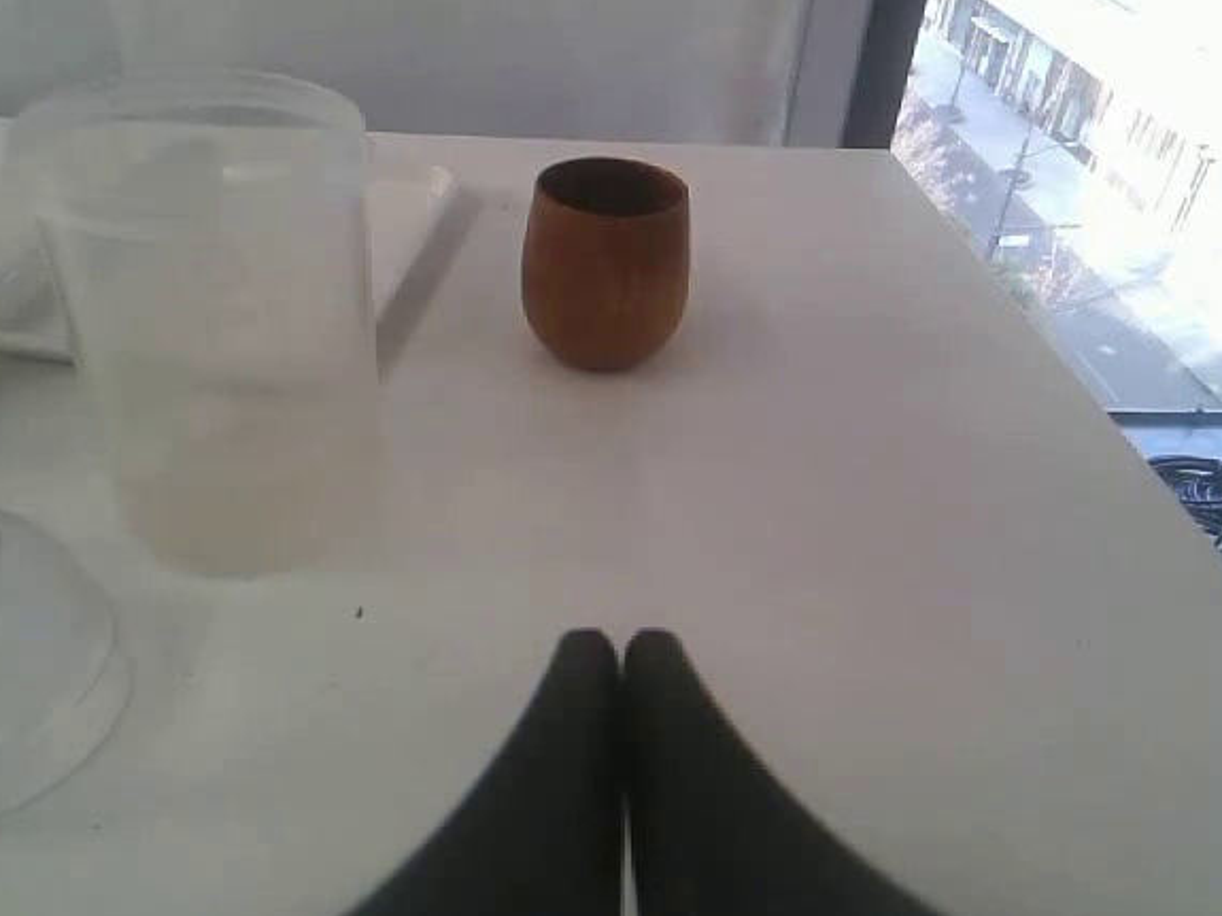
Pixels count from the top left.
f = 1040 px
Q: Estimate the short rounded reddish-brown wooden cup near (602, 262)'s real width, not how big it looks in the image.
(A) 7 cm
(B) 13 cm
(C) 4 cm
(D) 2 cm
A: A
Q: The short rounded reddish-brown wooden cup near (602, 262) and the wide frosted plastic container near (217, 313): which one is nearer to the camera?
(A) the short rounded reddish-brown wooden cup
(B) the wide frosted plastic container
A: B
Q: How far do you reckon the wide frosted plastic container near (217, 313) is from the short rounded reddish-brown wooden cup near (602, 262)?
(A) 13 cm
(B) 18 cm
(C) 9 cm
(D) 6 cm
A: B
